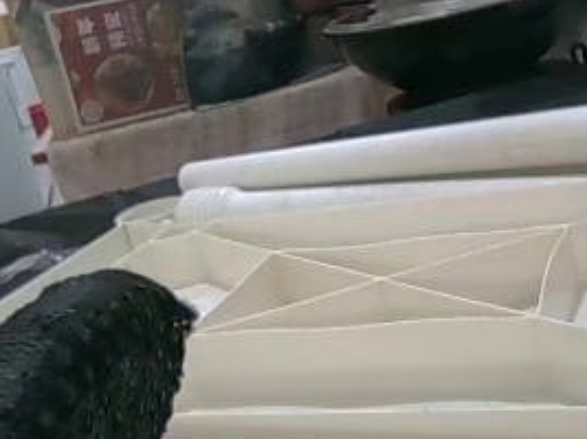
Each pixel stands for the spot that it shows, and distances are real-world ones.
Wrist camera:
the point at column 366, row 203–the point at column 198, row 242 distance: 4.4 in
lens-to-point at column 198, row 242 distance: 23.4 in
sensor-to-point at column 366, row 203 distance: 22.6 in
the point at column 460, row 268 depth: 17.3 in
farther from camera (the point at column 168, row 9 vs the point at column 355, row 172): The point at column 168, row 9
